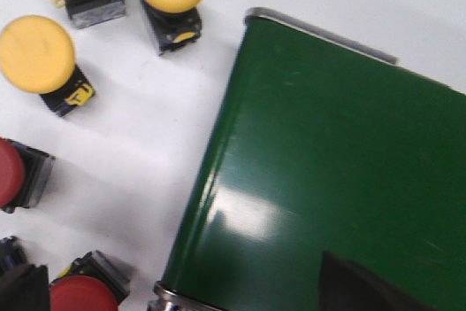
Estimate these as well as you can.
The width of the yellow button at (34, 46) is 3.8cm.
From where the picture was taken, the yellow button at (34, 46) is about 21.4cm away.
